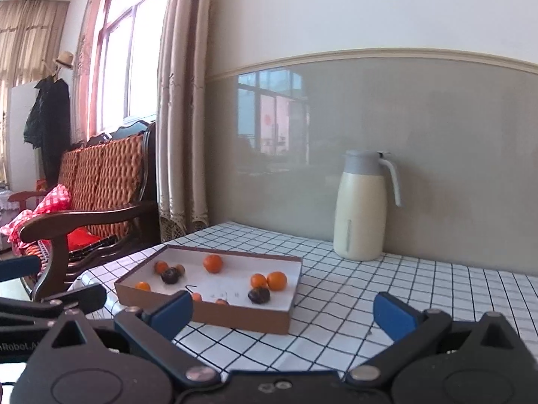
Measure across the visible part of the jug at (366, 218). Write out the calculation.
True span ≈ 27.2 cm
Endpoints: (361, 260), (375, 151)
Span in the image = √((375 - 361)² + (260 - 151)²) = 110 px
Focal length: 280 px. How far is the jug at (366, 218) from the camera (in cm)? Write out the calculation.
Distance from the camera = focal length × true span / span in the image = 280 × 27.2 / 110 = 69.2 cm
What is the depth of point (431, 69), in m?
0.578
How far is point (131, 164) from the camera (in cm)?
106.5
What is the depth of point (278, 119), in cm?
84.8
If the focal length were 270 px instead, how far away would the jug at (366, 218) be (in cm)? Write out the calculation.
Distance from the camera = focal length × true span / span in the image = 270 × 27.2 / 110 = 66.8 cm
